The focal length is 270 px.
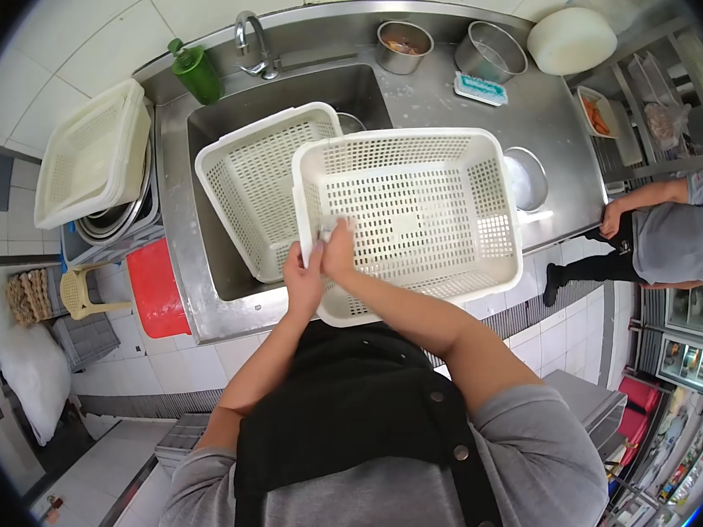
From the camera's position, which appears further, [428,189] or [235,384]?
[428,189]

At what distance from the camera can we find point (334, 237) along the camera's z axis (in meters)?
0.502

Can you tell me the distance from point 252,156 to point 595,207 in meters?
1.095

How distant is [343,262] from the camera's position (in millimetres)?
488

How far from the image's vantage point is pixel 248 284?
2.575 ft

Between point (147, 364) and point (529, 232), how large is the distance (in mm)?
2155

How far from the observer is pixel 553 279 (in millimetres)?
1439

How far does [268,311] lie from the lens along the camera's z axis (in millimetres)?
590

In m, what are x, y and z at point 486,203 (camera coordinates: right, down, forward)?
(0.308, -0.136, 0.552)

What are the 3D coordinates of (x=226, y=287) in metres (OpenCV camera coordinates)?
(-0.317, 0.060, 0.633)

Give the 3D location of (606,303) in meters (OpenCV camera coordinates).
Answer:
(2.236, 0.366, 1.565)

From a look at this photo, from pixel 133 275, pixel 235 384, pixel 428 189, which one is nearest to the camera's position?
pixel 235 384

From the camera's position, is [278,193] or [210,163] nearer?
[210,163]

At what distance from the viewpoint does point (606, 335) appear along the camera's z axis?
5.300 ft

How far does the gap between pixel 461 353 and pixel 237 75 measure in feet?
2.674

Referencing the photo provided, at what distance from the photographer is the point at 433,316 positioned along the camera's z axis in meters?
0.370

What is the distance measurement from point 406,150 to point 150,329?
1.126 m

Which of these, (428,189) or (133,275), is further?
(133,275)

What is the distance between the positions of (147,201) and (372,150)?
0.579 metres

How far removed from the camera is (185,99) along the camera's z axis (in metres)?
0.546

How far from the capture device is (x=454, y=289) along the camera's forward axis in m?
0.520

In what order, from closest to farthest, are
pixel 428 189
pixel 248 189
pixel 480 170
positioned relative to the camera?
pixel 480 170
pixel 428 189
pixel 248 189

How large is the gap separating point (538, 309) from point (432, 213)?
4.945ft
